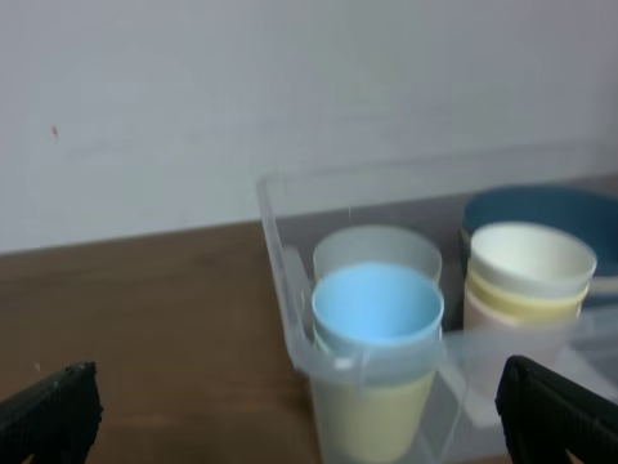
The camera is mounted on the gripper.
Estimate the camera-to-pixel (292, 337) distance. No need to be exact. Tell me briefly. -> Its depth is about 9 inches.
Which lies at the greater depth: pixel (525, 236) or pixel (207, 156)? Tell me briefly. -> Pixel (207, 156) lies farther out.
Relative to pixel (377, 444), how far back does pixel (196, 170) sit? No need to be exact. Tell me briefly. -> I'd say 13 inches.
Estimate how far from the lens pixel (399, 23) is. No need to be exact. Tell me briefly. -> Its depth is about 22 inches.
